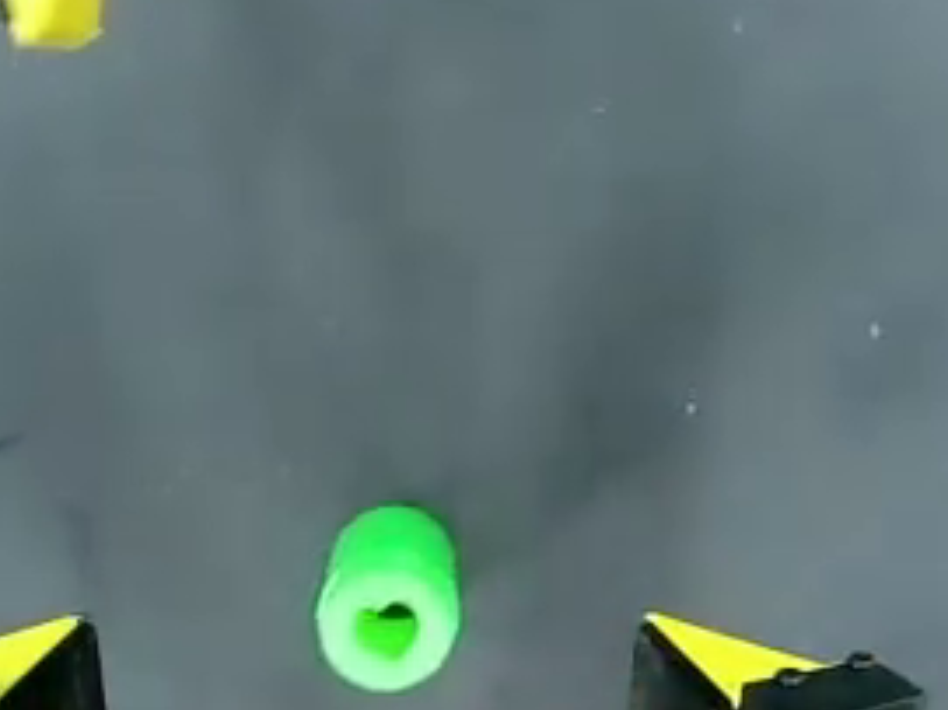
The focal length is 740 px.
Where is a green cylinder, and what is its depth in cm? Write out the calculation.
Pixel: (390, 592)
Opposite edges: (316, 599), (460, 599)
Size in pixels = 460 − 316 = 144 px
Real size ≈ 2.3 cm
Depth = focal length × real size ÷ size in pixels = 740 × 2.3 ÷ 144 = 11.8 cm
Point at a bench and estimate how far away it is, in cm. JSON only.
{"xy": [715, 82], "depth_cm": 16.4}
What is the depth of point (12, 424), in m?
0.169
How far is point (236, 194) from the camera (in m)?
0.168
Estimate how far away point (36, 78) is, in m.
0.171
